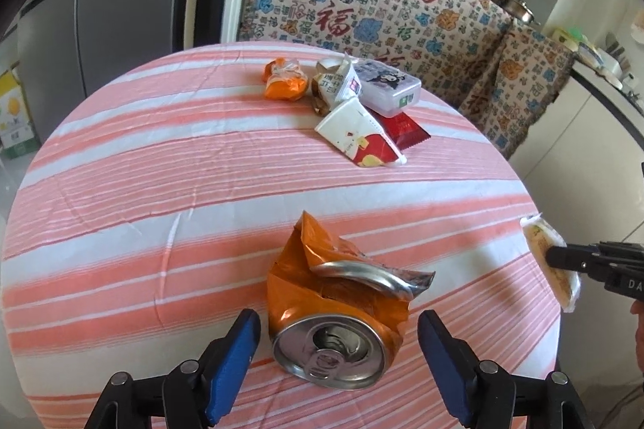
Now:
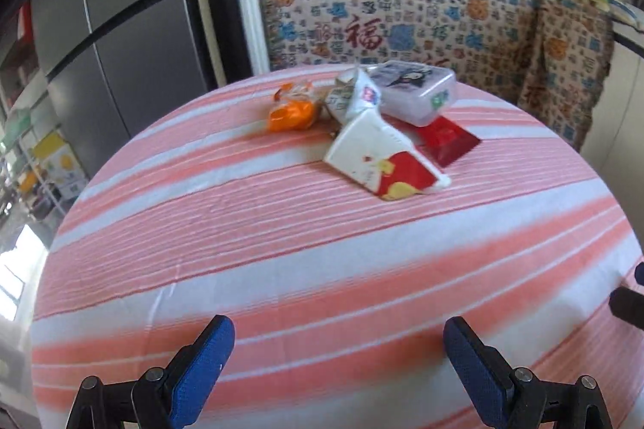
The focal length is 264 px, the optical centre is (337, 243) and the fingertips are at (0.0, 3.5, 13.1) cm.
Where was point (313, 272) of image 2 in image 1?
[313, 207]
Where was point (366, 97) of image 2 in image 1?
[352, 87]
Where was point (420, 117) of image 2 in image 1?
[387, 110]
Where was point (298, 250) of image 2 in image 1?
[300, 191]
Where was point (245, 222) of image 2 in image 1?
[252, 166]
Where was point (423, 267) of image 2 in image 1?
[387, 213]
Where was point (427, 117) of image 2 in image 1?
[393, 111]
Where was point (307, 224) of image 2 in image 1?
[305, 174]
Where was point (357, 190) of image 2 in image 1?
[338, 155]
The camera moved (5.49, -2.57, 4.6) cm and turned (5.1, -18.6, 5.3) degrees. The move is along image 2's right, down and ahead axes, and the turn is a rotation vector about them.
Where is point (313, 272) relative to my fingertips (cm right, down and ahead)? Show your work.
In image 1: (313, 207)
Lens distortion: small
Corrected for the turn = (313, 207) rotated by (-5.1, 18.6, -5.3) degrees = (397, 229)
Disparity in x = 397 - 313 = 84 px
Pixels from centre = 397 - 337 = 60 px
Depth = (focal length * move right - pixels from centre * move ahead) / disparity = (264 * 5.49 - 60 * 4.6) / 84 = (1449.36 - 276) / 84 = 1173.36 / 84 = 14.0 cm
Right of the camera = (x - centre x) * depth / focal length = (313 - 337) * 14.0 / 264 = -1.3 cm
Down from the camera = (y - centre y) * depth / focal length = (272 - 243) * 14.0 / 264 = 1.5 cm
Offset = (right, down, depth) - fingertips = (-1.3, 1.5, 14.0) - (0.0, 3.5, 13.1) = (-1.3, -2.0, 0.9) cm
Between the fingers? maybe
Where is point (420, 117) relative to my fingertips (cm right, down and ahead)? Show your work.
In image 1: (387, 110)
Lens distortion: too large to triangulate
Estimated depth: about 18.8 cm
Right of the camera: about 6.7 cm
Down from the camera: about -10.1 cm
Offset = (right, down, depth) - fingertips = (6.7, -10.1, 18.8) - (0.0, 3.5, 13.1) = (6.7, -13.6, 5.7) cm
Between the fingers? no
